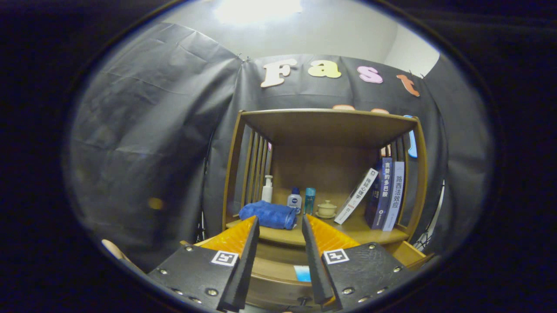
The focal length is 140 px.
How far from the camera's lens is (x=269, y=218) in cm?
37.0

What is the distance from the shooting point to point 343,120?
14.59 inches

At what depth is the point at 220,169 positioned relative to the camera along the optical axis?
717 mm

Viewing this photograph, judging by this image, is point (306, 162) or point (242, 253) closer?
point (242, 253)

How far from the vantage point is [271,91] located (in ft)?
2.775

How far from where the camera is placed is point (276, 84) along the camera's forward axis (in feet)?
2.793

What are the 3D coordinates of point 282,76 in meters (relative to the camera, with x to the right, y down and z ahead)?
(0.007, -0.713, 0.857)

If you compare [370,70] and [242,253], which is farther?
[370,70]

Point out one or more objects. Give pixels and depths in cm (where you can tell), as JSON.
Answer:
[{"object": "white pump bottle", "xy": [267, 189], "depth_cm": 57.9}, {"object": "saucer", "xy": [320, 216]}, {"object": "small white bottle", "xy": [294, 200], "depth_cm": 57.1}, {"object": "rolled blue towel", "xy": [269, 215], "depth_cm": 37.8}, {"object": "drawer", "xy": [272, 284]}]

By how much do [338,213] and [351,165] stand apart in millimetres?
268

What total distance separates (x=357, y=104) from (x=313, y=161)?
474 millimetres

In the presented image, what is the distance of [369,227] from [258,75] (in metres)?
1.282

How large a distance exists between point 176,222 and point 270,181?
1.878 feet

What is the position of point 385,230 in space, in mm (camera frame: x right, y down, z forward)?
(315, 237, 295)

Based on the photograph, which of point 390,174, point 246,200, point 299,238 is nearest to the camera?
point 299,238

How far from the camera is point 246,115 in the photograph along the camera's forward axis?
16.18 inches

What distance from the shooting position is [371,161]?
58.3cm

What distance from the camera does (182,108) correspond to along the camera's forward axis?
54.1 centimetres
